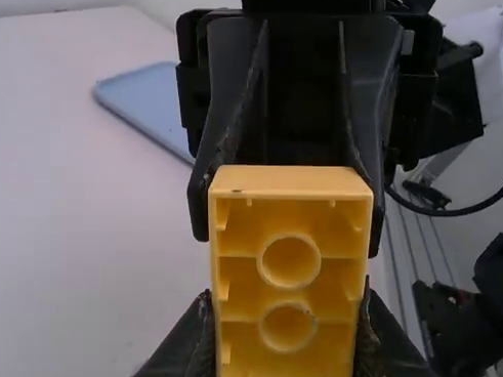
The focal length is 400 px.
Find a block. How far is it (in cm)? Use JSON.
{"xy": [289, 226], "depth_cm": 8.1}
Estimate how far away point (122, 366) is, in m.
0.285
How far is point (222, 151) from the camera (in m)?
0.095
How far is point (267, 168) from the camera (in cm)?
9.0
